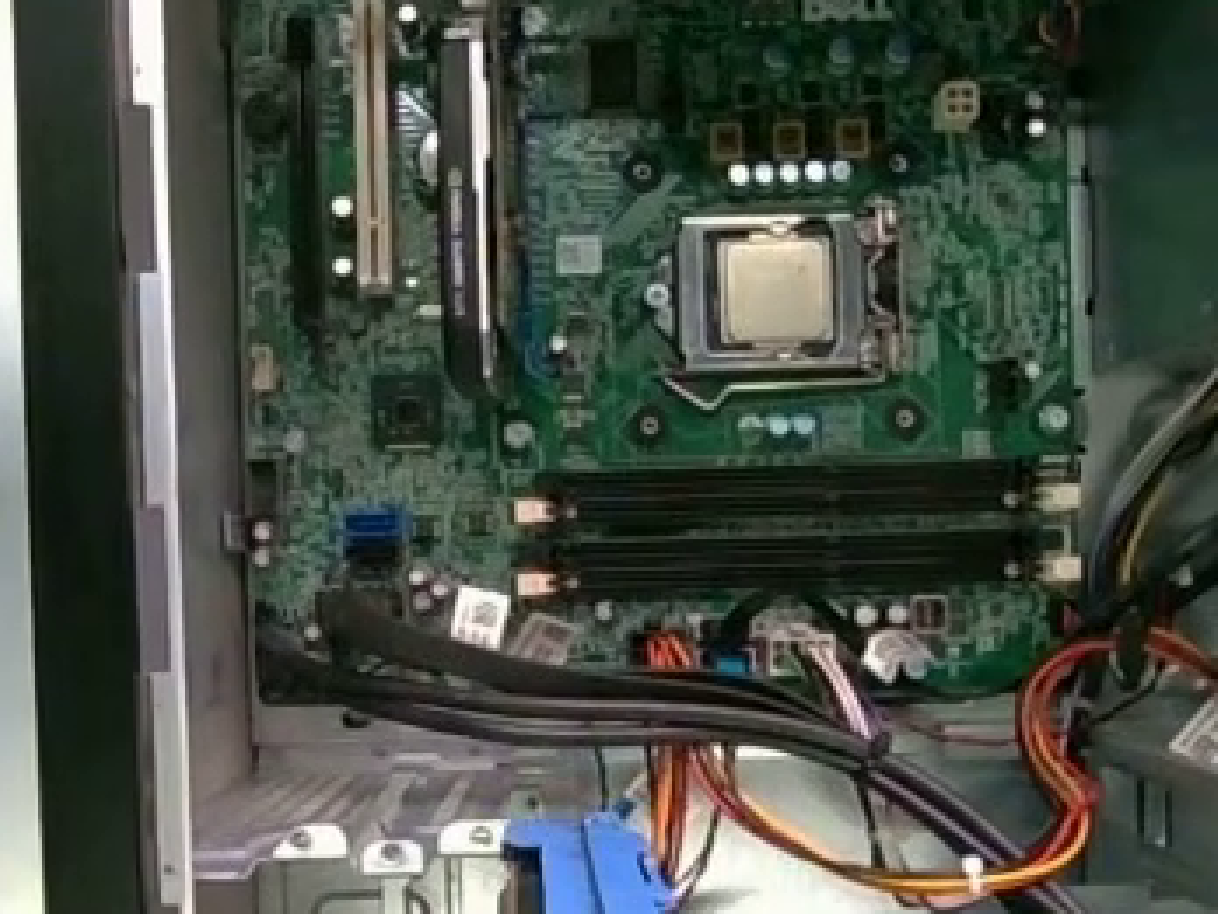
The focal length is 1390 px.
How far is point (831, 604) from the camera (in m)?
0.40
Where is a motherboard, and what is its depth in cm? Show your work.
Pixel: (652, 236)
Opposite edges: (242, 265), (1068, 253)
Size in pixels = √((1068 - 242)² + (265 - 253)²) = 826 px
True size ≈ 24.3 cm
Depth = focal length × true size / size in pixels = 1390 × 24.3 / 826 = 40.9 cm
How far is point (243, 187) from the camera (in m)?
0.41
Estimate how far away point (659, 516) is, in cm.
40.2
